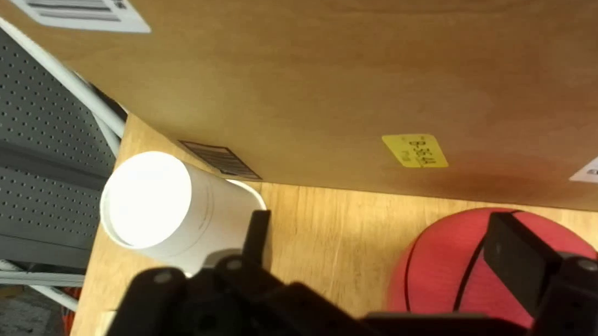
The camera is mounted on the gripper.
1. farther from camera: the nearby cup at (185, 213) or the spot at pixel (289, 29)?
the nearby cup at (185, 213)
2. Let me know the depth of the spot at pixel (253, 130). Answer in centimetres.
22.3 centimetres or so.
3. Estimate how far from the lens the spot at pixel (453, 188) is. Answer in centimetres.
Approximately 26.7 centimetres.
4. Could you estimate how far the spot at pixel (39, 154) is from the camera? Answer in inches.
Its depth is about 30.8 inches.
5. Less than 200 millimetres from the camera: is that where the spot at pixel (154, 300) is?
yes
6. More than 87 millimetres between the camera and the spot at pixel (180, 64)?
yes
